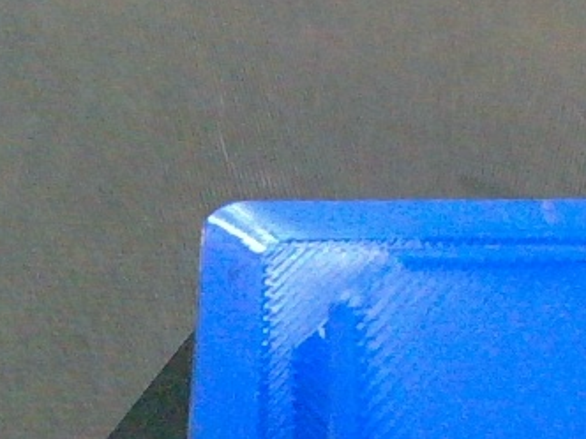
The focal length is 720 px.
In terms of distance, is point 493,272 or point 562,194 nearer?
point 493,272

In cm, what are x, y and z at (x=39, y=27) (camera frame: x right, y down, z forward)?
(-10.2, -7.8, 29.2)

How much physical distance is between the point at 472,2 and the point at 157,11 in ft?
0.445

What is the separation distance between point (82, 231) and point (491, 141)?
0.481ft

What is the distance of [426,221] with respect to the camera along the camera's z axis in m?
0.068

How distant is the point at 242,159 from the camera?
254 millimetres

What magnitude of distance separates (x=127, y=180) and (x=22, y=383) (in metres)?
0.074

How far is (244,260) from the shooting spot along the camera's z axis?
6.7 centimetres

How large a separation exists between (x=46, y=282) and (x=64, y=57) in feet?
0.330

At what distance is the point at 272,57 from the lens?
28.4 cm

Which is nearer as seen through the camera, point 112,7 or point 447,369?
point 447,369

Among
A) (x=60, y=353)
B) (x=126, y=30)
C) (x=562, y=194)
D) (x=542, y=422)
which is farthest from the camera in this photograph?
(x=126, y=30)

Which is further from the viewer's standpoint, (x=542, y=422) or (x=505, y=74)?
(x=505, y=74)

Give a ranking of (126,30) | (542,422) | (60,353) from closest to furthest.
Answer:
(542,422)
(60,353)
(126,30)

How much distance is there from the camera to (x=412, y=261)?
66mm

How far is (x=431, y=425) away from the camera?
0.199 feet

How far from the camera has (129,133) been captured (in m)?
0.260

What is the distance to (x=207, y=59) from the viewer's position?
28.2cm

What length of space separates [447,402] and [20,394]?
0.173 metres

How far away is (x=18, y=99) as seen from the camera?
269mm

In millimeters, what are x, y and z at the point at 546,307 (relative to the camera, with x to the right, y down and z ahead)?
(23, 8, 64)

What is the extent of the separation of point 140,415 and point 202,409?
0.044 ft

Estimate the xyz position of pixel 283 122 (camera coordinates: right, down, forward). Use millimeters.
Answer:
(-3, -36, 264)
